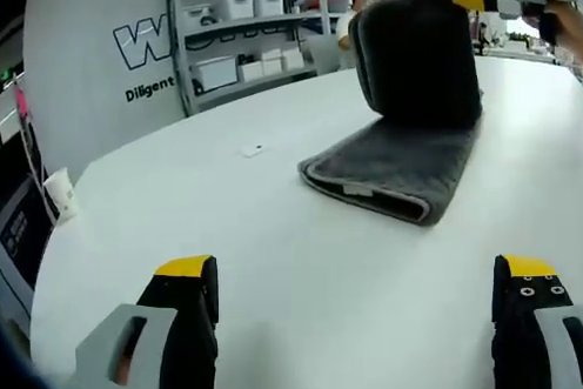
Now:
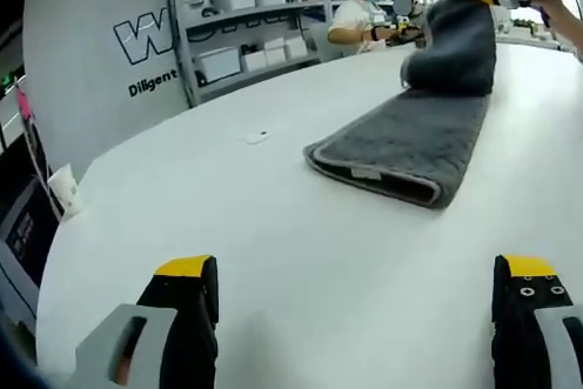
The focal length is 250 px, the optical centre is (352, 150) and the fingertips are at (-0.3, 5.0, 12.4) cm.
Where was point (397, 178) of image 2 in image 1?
[388, 195]
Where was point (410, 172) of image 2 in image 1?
[401, 190]
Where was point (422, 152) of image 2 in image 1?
[413, 170]
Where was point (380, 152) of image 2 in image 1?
[371, 169]
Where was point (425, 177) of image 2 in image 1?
[415, 195]
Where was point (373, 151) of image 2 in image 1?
[364, 168]
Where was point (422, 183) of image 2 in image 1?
[412, 201]
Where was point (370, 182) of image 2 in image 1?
[362, 199]
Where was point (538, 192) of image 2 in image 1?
[529, 207]
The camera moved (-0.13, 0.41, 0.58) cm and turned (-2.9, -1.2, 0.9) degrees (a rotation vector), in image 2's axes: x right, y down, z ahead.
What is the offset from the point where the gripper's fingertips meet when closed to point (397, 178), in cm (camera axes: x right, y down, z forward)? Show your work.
In image 1: (388, 195)
Lens distortion: small
With the camera's turn undone = (388, 195) rotated by (2.9, 1.2, -0.9) degrees = (394, 182)
Shift in y = 182 - 178 = 4 px, too small to triangulate
Depth ~ 22.6 cm
Right of the camera = (x - centre x) * depth / focal length = (397 - 352) * 22.6 / 250 = 4.1 cm
Down from the camera = (y - centre y) * depth / focal length = (178 - 150) * 22.6 / 250 = 2.5 cm
From the fingertips = (right, down, depth) - fingertips = (4.1, 2.5, 22.6) - (-0.3, 5.0, 12.4) = (4.4, -2.5, 10.2) cm
If I closed now, would that point be between the fingertips? no
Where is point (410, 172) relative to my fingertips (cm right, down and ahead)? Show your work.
In image 1: (401, 190)
Lens distortion: small
With the camera's turn undone = (401, 190) rotated by (2.9, 1.2, -0.9) degrees = (407, 176)
Shift in y = 176 - 172 = 4 px, too small to triangulate
Depth ~ 20.7 cm
Right of the camera = (x - centre x) * depth / focal length = (410 - 352) * 20.7 / 250 = 4.8 cm
Down from the camera = (y - centre y) * depth / focal length = (172 - 150) * 20.7 / 250 = 1.8 cm
From the fingertips = (right, down, depth) - fingertips = (4.8, 1.8, 20.7) - (-0.3, 5.0, 12.4) = (5.1, -3.2, 8.3) cm
If I closed now, would that point be between the fingertips? no
